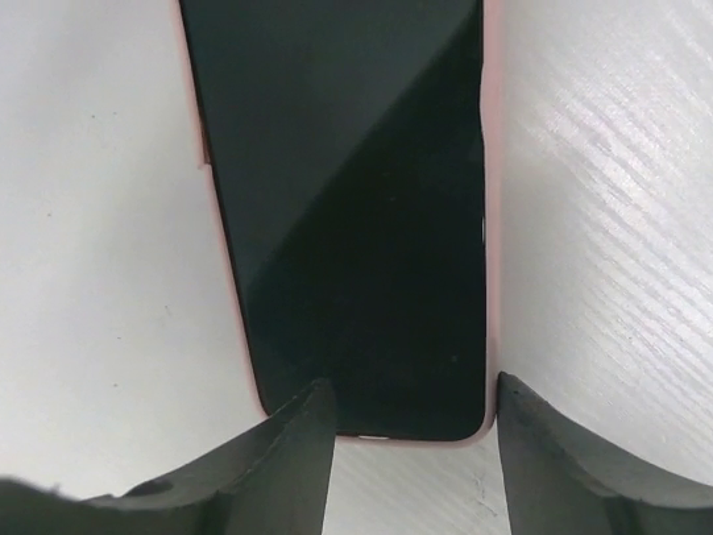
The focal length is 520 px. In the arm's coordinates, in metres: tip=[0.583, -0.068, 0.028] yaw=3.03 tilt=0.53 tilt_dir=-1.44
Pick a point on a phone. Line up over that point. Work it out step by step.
Phone: at (340, 106)
Going straight down, the gripper lands at: (414, 384)
Offset right in the image ≈ -0.016 m
Offset up in the image ≈ 0.075 m
Image right, in the arm's axes = (cos(yaw), sin(yaw)) = (cos(3.03), sin(3.03)) = (-0.994, 0.111)
Image up, in the arm's axes = (-sin(yaw), cos(yaw)) = (-0.111, -0.994)
Move = offset right × image right + offset up × image up = -0.016 × (-0.994, 0.111) + 0.075 × (-0.111, -0.994) = (0.008, -0.076) m
New position = tip + move = (0.583, -0.068) + (0.008, -0.076) = (0.591, -0.144) m
Distance to move = √(0.008² + (-0.076)²) = 0.076 m
Lined up already (within 0.02 m)? 0.076 ≥ 0.02, so no
